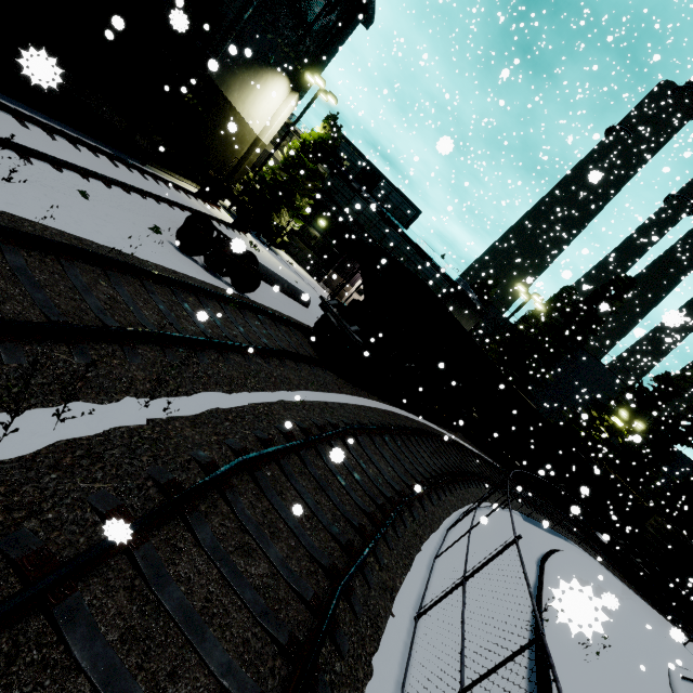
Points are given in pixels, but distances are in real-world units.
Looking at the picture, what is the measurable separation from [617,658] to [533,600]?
11435mm

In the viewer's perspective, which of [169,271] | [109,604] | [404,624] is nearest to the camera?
[109,604]

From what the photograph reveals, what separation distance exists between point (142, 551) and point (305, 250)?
2738 centimetres

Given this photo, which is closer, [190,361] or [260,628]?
[260,628]

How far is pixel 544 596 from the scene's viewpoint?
1008 cm

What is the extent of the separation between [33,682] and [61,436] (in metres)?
2.13

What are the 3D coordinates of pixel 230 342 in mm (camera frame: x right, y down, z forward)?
(-2493, -81, 7422)

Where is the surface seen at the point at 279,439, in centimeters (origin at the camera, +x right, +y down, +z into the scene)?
(-124, 172, 645)

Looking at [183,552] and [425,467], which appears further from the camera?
[425,467]

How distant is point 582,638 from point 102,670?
12456 mm

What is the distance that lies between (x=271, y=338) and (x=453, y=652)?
8.03 m

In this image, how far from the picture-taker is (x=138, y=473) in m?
3.85

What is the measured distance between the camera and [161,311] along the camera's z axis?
690 centimetres

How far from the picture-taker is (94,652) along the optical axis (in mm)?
2506

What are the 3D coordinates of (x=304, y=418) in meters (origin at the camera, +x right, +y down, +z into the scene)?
(-0.95, 1.64, 7.88)

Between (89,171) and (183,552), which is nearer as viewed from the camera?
(183,552)

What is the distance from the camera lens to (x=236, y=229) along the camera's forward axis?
1973 centimetres

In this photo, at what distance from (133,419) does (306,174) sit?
22735 millimetres

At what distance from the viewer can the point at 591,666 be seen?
8664 millimetres

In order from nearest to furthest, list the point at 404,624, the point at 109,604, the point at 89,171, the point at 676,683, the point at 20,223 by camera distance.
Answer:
1. the point at 109,604
2. the point at 404,624
3. the point at 20,223
4. the point at 89,171
5. the point at 676,683

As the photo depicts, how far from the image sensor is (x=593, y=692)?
7648 millimetres

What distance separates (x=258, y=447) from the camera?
19.0 ft

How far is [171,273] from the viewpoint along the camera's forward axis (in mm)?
8828
